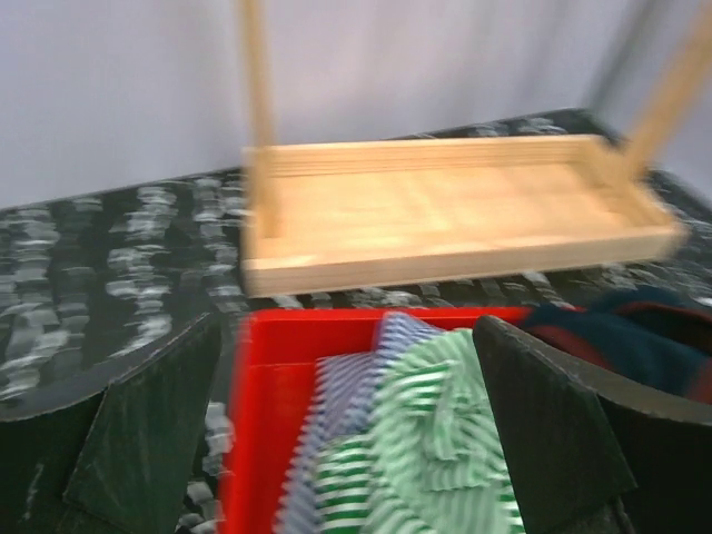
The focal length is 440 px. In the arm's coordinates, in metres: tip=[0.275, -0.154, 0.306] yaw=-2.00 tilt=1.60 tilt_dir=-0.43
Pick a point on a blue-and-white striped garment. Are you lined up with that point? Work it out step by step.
Blue-and-white striped garment: pixel (347, 378)
Going straight down, the gripper lands at: (330, 498)
Error right in the image ~ 0.012 m
Error up in the image ~ 0.111 m
Image right, in the arm's axes = (cos(yaw), sin(yaw)) = (cos(-2.00), sin(-2.00)) = (-0.416, -0.909)
Image up, in the arm's axes = (-sin(yaw), cos(yaw)) = (0.909, -0.416)
Move = error right * image right + error up * image up = 0.012 * (-0.416, -0.909) + 0.111 * (0.909, -0.416) = (0.096, -0.057) m
New position = tip + move = (0.275, -0.154) + (0.096, -0.057) = (0.371, -0.211) m
Length of the move = sqrt(0.096**2 + (-0.057)**2) = 0.112 m
Lined up (within 0.02 m)? 0.112 >= 0.02, so no
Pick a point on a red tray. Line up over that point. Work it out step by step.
Red tray: pixel (280, 349)
Going straight down, the gripper lands at: (330, 498)
Error right in the image ~ -0.056 m
Error up in the image ~ 0.151 m
Image right, in the arm's axes = (cos(yaw), sin(yaw)) = (cos(-2.00), sin(-2.00)) = (-0.416, -0.909)
Image up, in the arm's axes = (-sin(yaw), cos(yaw)) = (0.909, -0.416)
Move = error right * image right + error up * image up = -0.056 * (-0.416, -0.909) + 0.151 * (0.909, -0.416) = (0.161, -0.012) m
New position = tip + move = (0.275, -0.154) + (0.161, -0.012) = (0.436, -0.166) m
Length of the move = sqrt(0.161**2 + (-0.012)**2) = 0.161 m
Lined up already (within 0.02 m)? 0.161 >= 0.02, so no
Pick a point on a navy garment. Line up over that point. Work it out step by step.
Navy garment: pixel (643, 334)
Going straight down, the gripper lands at: (330, 498)
Error right in the image ~ 0.233 m
Error up in the image ~ 0.100 m
Image right, in the arm's axes = (cos(yaw), sin(yaw)) = (cos(-2.00), sin(-2.00)) = (-0.416, -0.909)
Image up, in the arm's axes = (-sin(yaw), cos(yaw)) = (0.909, -0.416)
Move = error right * image right + error up * image up = 0.233 * (-0.416, -0.909) + 0.100 * (0.909, -0.416) = (-0.006, -0.253) m
New position = tip + move = (0.275, -0.154) + (-0.006, -0.253) = (0.269, -0.407) m
Length of the move = sqrt((-0.006)**2 + (-0.253)**2) = 0.253 m
Lined up already (within 0.02 m)? 0.253 >= 0.02, so no
